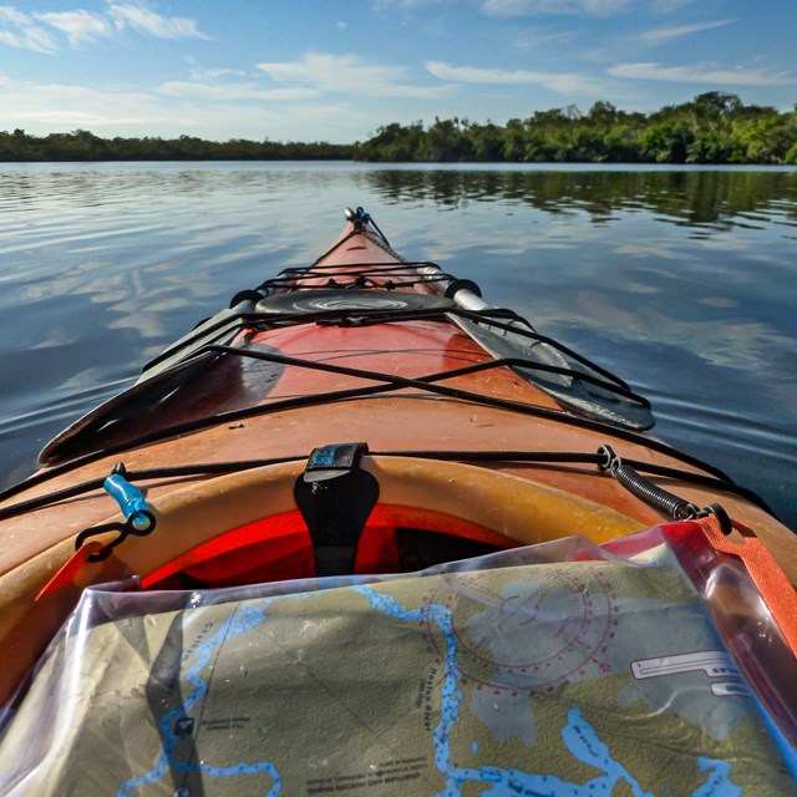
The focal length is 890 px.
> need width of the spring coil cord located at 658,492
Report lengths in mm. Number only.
14
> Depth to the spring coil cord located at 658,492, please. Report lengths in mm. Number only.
596
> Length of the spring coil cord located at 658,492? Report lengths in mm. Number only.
105
